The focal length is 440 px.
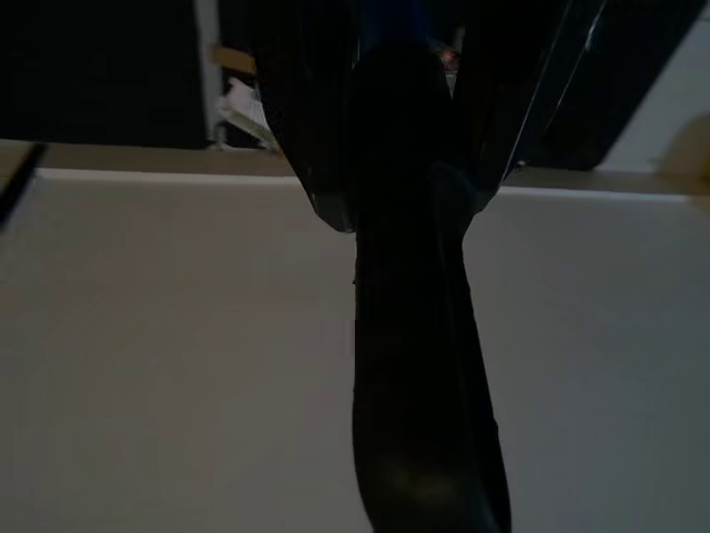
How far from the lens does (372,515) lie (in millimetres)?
62

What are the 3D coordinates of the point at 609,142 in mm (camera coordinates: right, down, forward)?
(616, -319, 1065)

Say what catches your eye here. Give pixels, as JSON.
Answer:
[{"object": "dark grip", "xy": [416, 334]}]

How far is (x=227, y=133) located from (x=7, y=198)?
42.2 centimetres

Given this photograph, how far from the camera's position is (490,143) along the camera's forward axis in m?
0.073

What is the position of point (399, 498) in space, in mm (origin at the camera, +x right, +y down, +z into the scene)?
(6, 30, 59)

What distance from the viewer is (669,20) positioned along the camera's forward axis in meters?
0.868

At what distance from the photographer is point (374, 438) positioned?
62mm

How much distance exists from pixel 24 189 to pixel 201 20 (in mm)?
455

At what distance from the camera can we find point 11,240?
0.735 metres

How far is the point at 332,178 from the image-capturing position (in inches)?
2.95

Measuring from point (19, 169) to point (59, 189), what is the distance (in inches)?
4.12

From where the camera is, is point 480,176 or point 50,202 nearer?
point 480,176

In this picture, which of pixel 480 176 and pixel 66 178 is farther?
pixel 66 178

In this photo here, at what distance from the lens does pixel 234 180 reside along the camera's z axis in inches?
35.86

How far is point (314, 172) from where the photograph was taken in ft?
0.242

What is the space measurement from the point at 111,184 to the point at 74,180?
0.232 feet
